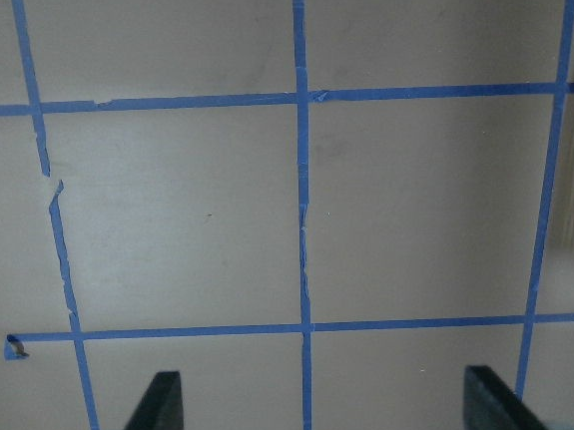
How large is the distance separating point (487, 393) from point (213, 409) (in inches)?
18.10

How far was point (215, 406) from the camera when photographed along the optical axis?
0.53m

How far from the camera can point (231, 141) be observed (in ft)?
1.43

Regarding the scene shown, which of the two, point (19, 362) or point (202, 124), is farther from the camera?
point (19, 362)

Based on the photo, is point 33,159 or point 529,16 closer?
point 529,16

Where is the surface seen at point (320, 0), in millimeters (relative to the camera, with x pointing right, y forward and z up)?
(29, 399, 185)

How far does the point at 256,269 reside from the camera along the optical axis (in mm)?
477

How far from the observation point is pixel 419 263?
477 mm

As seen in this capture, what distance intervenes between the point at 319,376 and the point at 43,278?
31.2 centimetres

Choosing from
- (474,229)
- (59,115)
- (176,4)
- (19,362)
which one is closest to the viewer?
(176,4)

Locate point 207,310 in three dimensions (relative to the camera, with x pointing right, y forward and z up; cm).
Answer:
(-8.4, 49.1, -10.1)

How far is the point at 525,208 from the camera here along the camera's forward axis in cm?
46.0

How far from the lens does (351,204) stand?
0.46 m

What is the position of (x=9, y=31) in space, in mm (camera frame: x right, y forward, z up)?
(-243, 403, 161)

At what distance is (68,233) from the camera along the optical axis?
46.2 cm

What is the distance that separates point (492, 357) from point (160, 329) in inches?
14.35

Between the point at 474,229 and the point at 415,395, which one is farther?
the point at 415,395

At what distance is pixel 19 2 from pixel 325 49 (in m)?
0.27

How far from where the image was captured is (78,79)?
0.42 meters

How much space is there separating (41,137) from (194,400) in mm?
323

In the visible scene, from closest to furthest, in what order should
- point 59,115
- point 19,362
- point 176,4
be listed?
point 176,4
point 59,115
point 19,362

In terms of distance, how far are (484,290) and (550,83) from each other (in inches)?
8.39

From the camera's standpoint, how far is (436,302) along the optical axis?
49.2 cm
